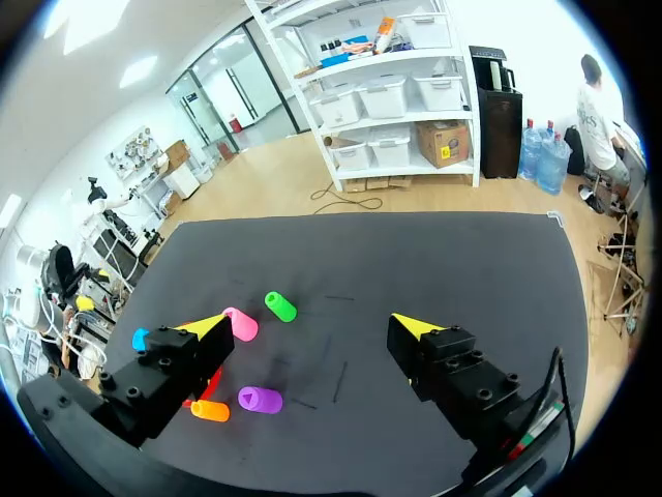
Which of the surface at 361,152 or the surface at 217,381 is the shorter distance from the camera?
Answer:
the surface at 217,381
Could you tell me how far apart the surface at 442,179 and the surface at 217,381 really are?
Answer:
approximately 171 centimetres
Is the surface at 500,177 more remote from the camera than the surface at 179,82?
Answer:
no
